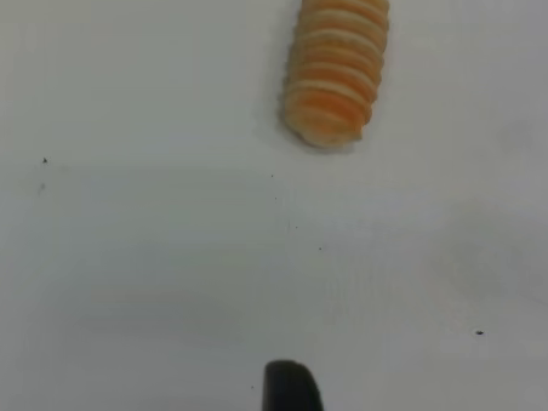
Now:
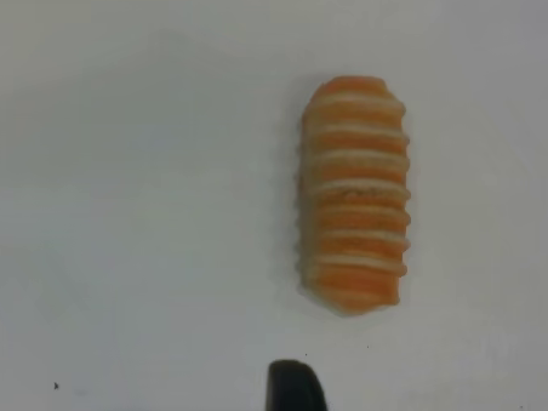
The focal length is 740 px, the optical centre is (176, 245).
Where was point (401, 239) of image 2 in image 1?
[372, 87]
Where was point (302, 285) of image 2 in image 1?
[278, 126]
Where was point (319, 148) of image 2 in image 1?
[313, 11]
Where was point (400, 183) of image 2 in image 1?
[378, 49]
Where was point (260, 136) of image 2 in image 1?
[262, 12]
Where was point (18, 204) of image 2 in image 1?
[42, 24]
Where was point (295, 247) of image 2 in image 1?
[278, 97]
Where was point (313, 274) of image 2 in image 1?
[291, 100]
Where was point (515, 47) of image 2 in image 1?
out of view
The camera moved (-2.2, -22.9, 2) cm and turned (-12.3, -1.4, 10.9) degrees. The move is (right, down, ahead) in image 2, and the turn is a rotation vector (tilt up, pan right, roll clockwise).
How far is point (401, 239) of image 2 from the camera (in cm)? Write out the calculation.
In image 1: (372, 87)
Lens distortion: small
Without the rotation = (372, 87) rotated by (12.3, 1.4, -10.9) degrees = (355, -131)
Disparity in y = -131 - 239 = -370 px
Pixels from centre = -131 - 245 = -376 px
Depth = (focal length * move down - pixels from centre * move ahead) / disparity = (740 * (-22.9) - (-376) * 2) / (-370) = (-16946 - (-752)) / (-370) = -16194 / (-370) = 43.8 cm
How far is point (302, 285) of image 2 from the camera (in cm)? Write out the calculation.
In image 1: (278, 126)
Lens distortion: small
Without the rotation = (278, 126) rotated by (12.3, 1.4, -10.9) degrees = (262, -66)
Disparity in y = -66 - 285 = -351 px
Pixels from centre = -66 - 245 = -311 px
Depth = (focal length * move down - pixels from centre * move ahead) / disparity = (740 * (-22.9) - (-311) * 2) / (-351) = (-16946 - (-622)) / (-351) = -16324 / (-351) = 46.5 cm
